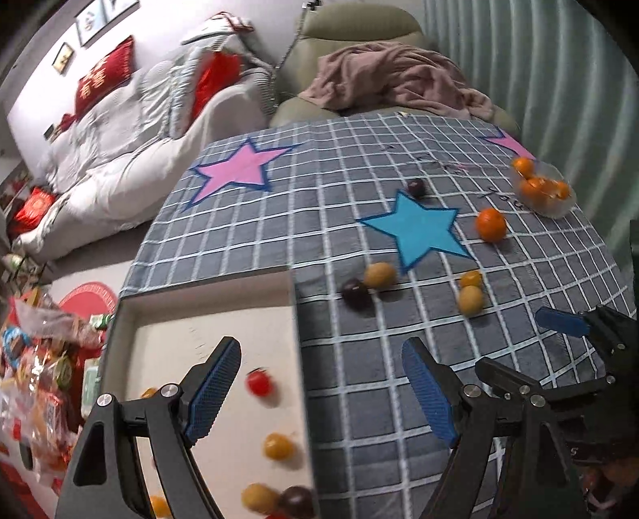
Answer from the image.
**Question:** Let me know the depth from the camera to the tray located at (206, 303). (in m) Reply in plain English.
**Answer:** The camera is separated from the tray located at (206, 303) by 0.225 meters.

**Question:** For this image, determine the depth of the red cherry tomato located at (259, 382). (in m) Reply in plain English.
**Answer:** The estimated depth of the red cherry tomato located at (259, 382) from the camera is 0.164 meters.

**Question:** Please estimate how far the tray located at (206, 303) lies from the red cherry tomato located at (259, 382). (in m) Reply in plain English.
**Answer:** Measured point to point, the tray located at (206, 303) and the red cherry tomato located at (259, 382) are 0.102 meters apart.

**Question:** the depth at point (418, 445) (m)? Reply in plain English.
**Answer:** In this image, the depth of point (418, 445) is roughly 0.133 meters.

